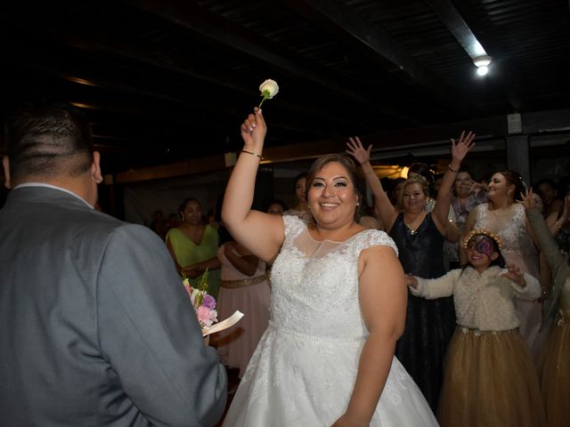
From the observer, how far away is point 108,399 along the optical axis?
1.03m

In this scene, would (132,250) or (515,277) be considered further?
(515,277)

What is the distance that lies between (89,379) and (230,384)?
3.86m

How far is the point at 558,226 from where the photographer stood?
151 inches

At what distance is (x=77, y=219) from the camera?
3.39 ft

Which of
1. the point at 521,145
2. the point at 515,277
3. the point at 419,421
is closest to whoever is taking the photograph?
the point at 419,421

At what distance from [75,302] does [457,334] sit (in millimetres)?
2815

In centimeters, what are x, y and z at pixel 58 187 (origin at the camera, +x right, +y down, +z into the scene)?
(-56, -6, 111)

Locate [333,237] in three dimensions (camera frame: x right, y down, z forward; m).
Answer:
(0.22, 0.11, 2.02)

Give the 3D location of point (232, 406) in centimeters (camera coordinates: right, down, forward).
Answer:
(-23, 87, 200)

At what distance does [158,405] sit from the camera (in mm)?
1021

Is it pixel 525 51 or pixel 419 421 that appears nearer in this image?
pixel 419 421

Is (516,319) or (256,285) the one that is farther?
(256,285)

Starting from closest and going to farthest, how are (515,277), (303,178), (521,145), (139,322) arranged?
(139,322), (515,277), (303,178), (521,145)

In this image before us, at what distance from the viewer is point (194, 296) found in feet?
5.69

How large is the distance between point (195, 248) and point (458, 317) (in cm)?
285

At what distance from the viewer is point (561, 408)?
297 cm

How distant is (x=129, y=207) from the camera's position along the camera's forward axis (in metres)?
11.8

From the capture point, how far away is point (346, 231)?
202cm

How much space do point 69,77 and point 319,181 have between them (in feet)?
10.7

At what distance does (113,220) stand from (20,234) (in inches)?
8.3

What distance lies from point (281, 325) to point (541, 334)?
8.42 feet

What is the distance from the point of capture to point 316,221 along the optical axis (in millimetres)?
2049
